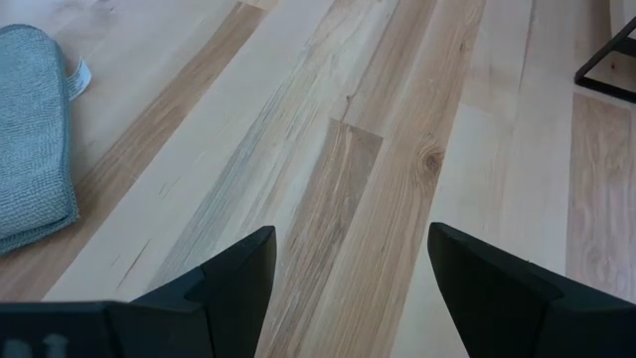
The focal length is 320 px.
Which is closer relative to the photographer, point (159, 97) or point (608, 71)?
point (159, 97)

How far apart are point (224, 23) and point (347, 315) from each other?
245mm

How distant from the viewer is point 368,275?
0.601 ft

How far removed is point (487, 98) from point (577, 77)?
0.09 meters

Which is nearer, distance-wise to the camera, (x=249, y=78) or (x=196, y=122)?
(x=196, y=122)

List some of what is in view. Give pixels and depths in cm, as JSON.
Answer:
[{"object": "cloth", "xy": [30, 149], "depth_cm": 18.4}]

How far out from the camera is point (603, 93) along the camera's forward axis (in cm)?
26.9

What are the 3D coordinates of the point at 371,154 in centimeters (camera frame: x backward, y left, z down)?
(-22.1, -3.4, -1.9)

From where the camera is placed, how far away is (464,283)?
0.271 feet

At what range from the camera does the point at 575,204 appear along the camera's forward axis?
217 mm

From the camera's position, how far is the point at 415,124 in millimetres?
236

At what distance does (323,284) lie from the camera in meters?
0.18

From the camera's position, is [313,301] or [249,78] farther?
[249,78]

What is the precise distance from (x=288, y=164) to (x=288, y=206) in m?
0.03

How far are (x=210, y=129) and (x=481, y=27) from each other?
26.1 cm

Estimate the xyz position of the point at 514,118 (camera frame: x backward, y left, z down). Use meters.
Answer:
(-0.248, -0.150, -0.049)

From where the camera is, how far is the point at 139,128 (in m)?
0.21

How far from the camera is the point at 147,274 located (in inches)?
6.78
